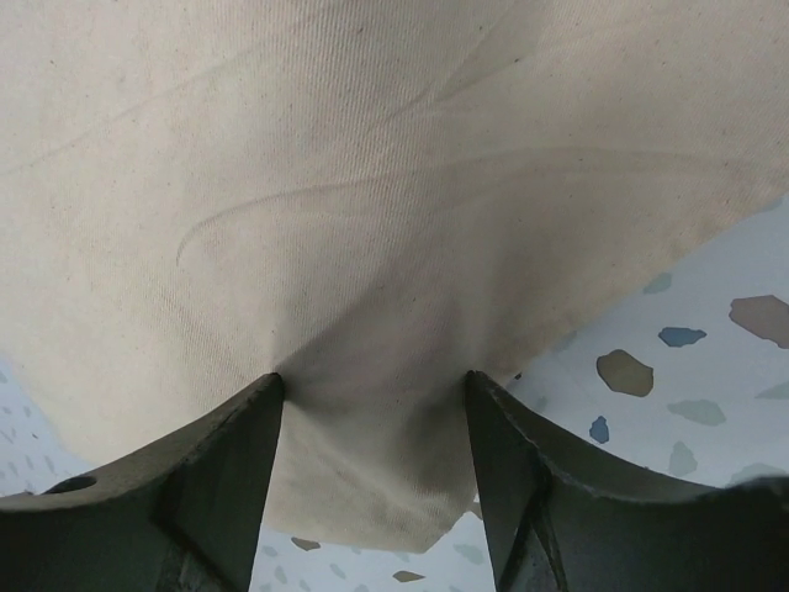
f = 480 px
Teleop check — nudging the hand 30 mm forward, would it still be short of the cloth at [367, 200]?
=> No
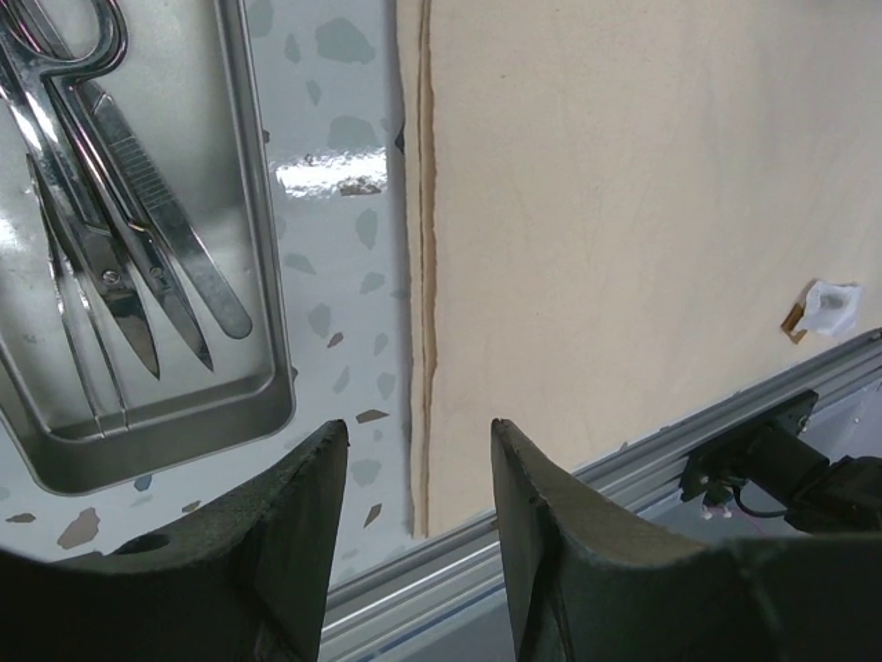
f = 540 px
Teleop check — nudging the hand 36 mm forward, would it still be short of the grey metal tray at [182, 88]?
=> Yes
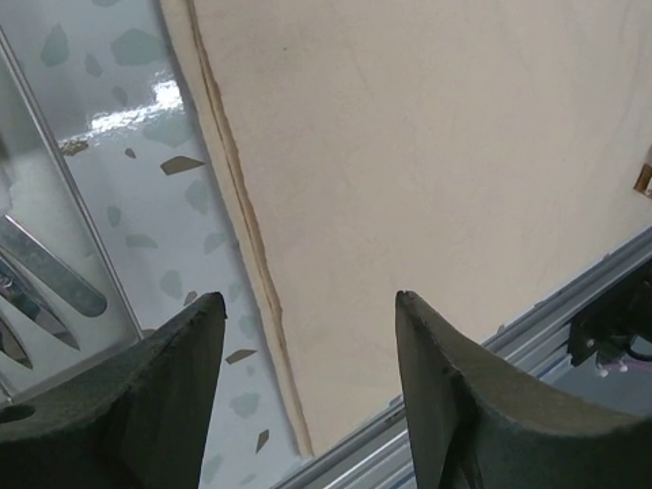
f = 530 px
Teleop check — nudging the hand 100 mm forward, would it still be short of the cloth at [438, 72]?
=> Yes
